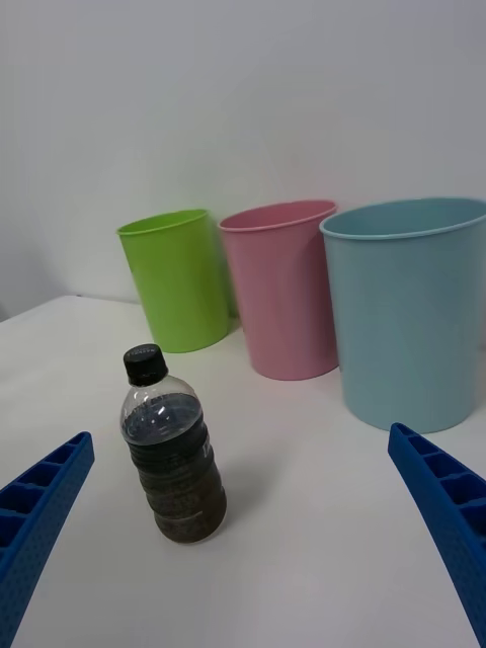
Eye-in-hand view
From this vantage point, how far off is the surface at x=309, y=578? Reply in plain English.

The distance from the camera to the surface at x=309, y=578 is 12.1 inches.

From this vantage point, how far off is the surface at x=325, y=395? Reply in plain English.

The distance from the camera to the surface at x=325, y=395 is 20.4 inches.

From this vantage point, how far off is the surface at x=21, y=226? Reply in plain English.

The distance from the camera to the surface at x=21, y=226 is 46.2 inches.

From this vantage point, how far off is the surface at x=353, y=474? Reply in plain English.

The distance from the camera to the surface at x=353, y=474 is 15.4 inches.

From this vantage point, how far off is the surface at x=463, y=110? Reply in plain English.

The distance from the camera to the surface at x=463, y=110 is 17.6 inches.

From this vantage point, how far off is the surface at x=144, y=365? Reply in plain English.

The distance from the camera to the surface at x=144, y=365 is 11.8 inches.

